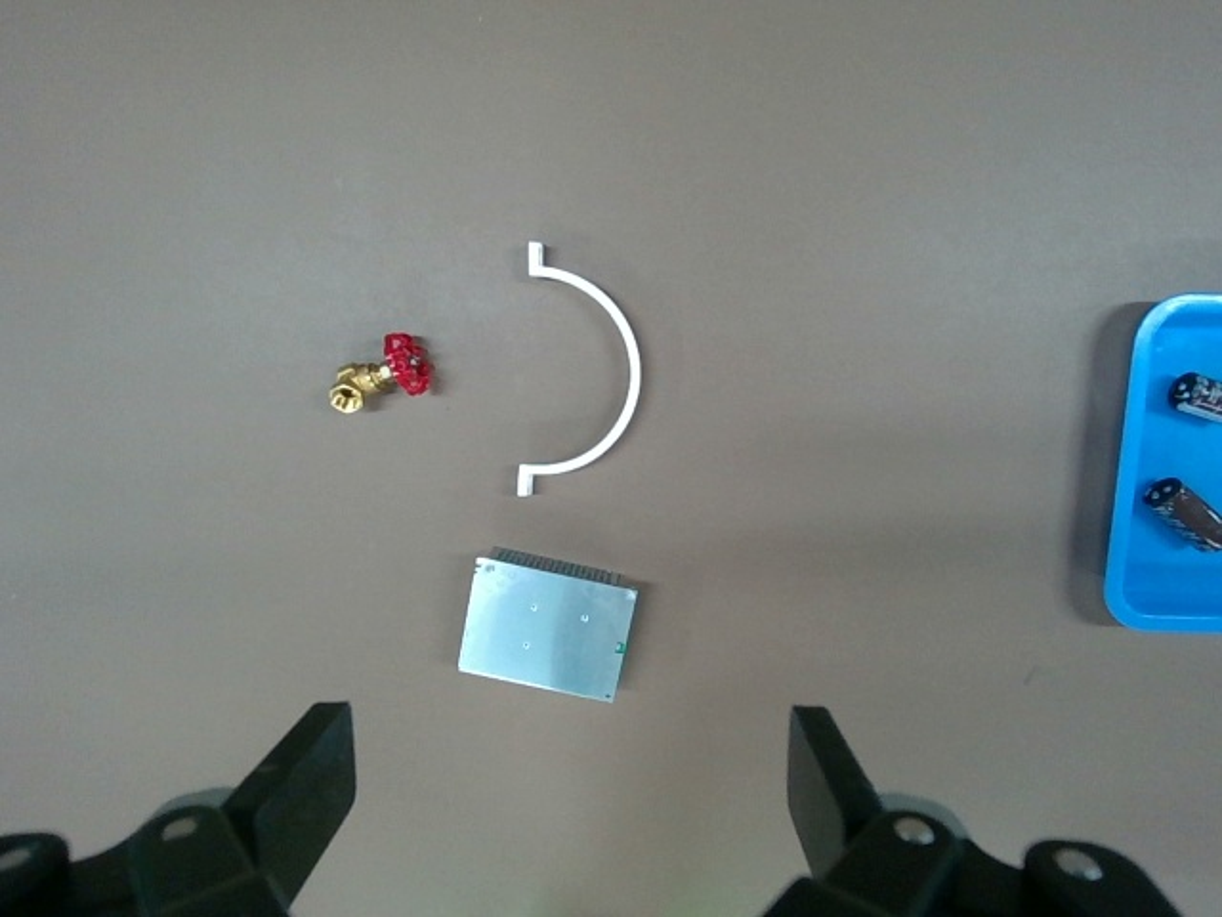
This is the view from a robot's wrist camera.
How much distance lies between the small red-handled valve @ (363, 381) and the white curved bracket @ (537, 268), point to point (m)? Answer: 0.162
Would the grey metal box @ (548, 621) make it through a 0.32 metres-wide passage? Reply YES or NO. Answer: YES
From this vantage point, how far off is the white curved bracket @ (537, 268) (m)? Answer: 0.565
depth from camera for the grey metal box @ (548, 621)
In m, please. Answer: 0.593
